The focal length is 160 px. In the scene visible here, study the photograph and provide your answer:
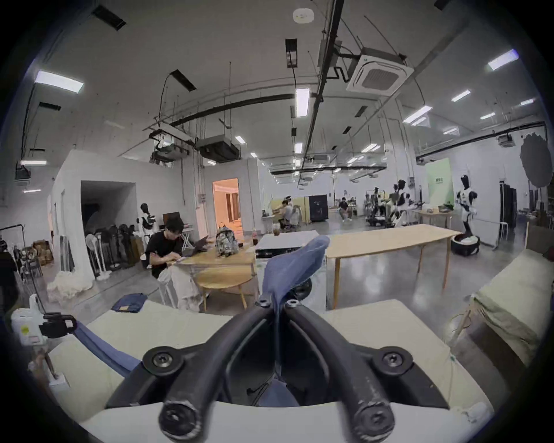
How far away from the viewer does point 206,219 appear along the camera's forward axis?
636.1cm

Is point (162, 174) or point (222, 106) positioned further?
point (162, 174)

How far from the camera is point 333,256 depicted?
4.151 feet

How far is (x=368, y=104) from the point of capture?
200.48 inches

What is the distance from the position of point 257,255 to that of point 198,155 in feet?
20.21

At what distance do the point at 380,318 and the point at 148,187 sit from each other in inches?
243.10

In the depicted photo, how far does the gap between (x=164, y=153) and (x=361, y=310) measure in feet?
21.10

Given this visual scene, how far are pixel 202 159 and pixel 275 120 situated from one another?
12.403 feet

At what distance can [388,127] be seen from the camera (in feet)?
15.31

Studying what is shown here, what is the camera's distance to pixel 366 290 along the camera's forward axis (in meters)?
1.94

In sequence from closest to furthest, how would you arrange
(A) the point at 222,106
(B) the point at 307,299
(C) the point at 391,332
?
(C) the point at 391,332 < (B) the point at 307,299 < (A) the point at 222,106

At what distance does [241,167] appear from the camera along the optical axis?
243.38 inches

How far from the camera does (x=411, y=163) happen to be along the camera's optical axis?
4608 mm

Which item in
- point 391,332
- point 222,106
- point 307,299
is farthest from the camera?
point 222,106

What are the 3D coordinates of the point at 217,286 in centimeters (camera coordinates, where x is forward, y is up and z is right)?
(152.1, -66.4, -60.1)

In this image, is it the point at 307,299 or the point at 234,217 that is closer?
the point at 307,299

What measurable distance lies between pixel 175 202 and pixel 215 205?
1658 mm

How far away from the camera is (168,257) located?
145.9 cm

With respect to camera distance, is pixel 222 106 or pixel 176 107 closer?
pixel 222 106

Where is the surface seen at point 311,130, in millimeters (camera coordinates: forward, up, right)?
(5097, 3190, 1207)

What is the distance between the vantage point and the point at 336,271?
4.506ft

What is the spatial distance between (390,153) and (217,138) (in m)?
6.25

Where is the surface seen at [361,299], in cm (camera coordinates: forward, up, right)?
(176.4, -99.6, 107.7)
